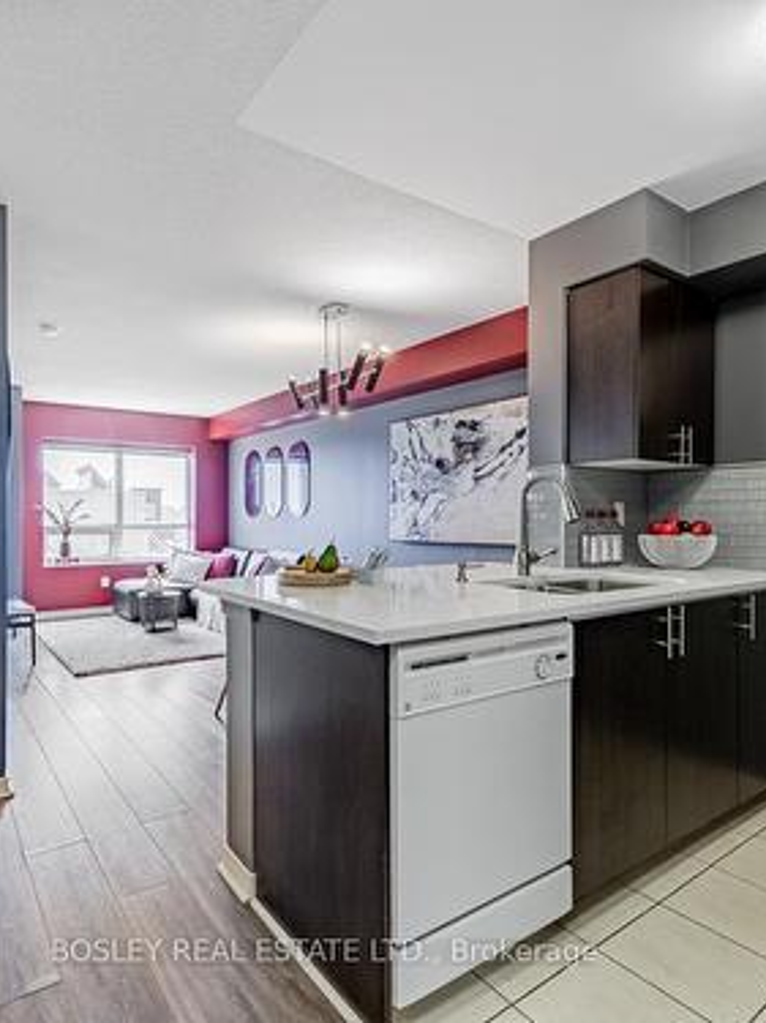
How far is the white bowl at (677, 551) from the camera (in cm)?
262.4
